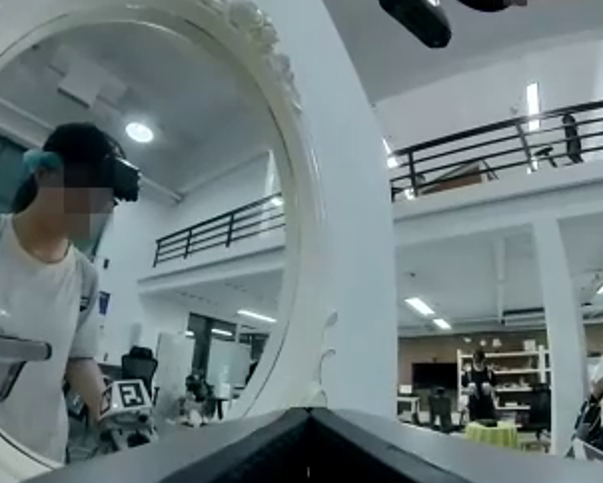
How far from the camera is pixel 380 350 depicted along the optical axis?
765 millimetres

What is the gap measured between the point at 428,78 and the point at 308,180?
182.13 inches

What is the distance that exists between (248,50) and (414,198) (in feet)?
9.930

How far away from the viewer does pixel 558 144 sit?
2744 millimetres

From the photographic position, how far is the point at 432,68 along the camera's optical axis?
3909 millimetres

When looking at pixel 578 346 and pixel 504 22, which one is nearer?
pixel 578 346

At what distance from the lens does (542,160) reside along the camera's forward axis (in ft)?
9.188

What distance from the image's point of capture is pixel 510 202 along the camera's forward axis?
256.6 cm

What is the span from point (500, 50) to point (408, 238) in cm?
317.3

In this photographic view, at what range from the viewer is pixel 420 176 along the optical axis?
11.227 feet

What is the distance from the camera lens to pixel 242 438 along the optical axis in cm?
8.0

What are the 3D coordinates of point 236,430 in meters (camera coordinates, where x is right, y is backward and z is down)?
(-0.021, -0.086, 0.061)

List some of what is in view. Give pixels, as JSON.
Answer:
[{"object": "mirror", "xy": [104, 266]}]

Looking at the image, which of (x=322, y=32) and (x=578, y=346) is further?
(x=578, y=346)

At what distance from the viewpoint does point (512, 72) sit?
11.987 ft

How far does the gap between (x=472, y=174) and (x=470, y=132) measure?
634mm

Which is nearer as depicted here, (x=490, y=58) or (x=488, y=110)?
(x=490, y=58)

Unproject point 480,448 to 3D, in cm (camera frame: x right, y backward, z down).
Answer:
(4.9, -6.5, 5.6)
